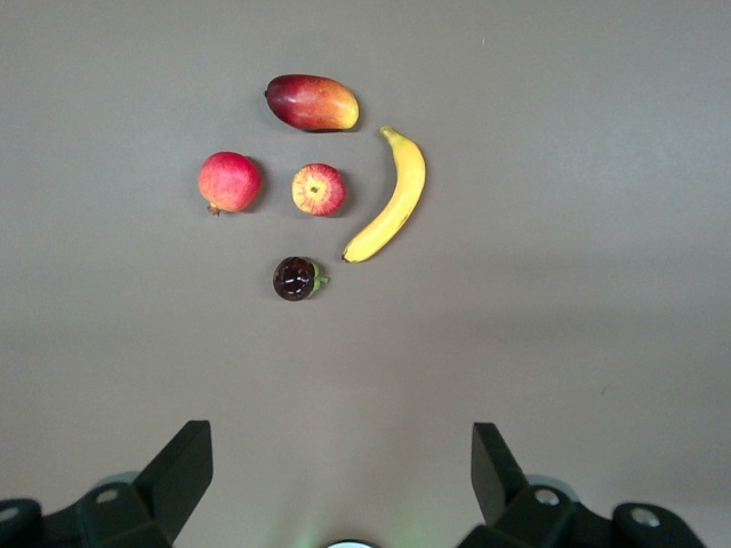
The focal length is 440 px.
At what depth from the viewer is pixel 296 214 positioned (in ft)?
2.086

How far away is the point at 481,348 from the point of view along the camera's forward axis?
0.654 meters

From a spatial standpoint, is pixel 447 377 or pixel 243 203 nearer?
pixel 243 203

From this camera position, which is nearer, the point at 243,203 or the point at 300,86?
the point at 300,86

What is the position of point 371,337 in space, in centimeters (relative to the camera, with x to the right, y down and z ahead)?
(0.4, 8.7, 65.9)

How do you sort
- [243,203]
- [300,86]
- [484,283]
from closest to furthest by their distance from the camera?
[300,86] < [243,203] < [484,283]

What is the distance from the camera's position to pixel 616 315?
635 mm

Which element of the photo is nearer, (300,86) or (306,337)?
(300,86)

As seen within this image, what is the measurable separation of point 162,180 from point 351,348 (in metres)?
0.367

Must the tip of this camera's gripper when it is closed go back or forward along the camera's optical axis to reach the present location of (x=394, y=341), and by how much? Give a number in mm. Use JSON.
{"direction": "forward", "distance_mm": 494}

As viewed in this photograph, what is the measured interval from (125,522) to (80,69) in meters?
0.718

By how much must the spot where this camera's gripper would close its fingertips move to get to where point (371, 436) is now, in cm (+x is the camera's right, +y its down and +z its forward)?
(1.4, 18.2, 52.0)

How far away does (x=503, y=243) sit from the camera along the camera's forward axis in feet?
2.062

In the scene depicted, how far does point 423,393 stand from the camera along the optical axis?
2.195ft

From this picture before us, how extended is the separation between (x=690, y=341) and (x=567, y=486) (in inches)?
11.20

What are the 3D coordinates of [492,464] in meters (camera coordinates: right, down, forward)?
(0.035, 0.052, 0.124)

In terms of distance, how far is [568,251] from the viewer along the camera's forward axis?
62.5cm

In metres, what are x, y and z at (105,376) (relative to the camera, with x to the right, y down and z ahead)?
(-0.413, 0.152, 0.688)

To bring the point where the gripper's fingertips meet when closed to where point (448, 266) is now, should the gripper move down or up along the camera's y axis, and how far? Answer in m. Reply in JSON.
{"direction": "up", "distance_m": 0.080}

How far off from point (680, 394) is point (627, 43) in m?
0.501

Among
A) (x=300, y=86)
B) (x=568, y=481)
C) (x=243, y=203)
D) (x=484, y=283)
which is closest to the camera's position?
(x=300, y=86)

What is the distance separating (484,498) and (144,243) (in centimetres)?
64.7

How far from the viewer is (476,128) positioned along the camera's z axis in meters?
0.605

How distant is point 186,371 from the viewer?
0.681 meters

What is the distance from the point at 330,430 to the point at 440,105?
0.505 m

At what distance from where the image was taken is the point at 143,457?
708mm

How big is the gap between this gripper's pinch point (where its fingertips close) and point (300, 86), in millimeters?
498
